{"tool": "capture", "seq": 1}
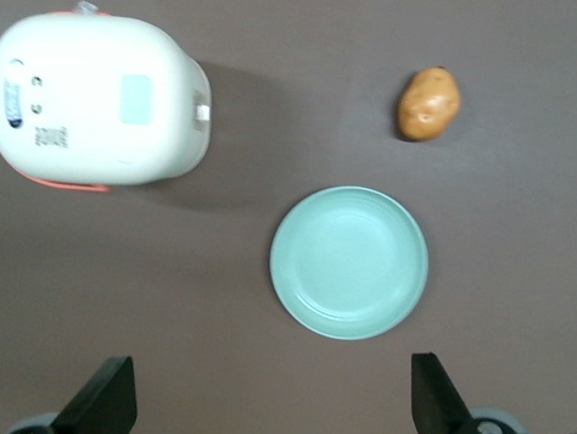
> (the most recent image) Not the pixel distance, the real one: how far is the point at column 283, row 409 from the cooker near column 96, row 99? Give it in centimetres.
Around 46.3 cm
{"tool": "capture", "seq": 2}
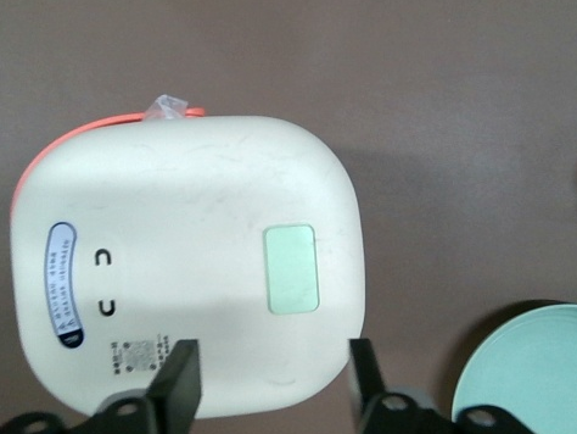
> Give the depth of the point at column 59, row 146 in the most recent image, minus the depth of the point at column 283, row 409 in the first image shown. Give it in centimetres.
-40.3 cm
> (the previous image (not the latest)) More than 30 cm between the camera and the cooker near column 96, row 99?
Yes
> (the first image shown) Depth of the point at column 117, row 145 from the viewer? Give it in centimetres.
Around 44.2 cm
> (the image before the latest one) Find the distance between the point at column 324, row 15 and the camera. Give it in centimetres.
Around 59.2 cm
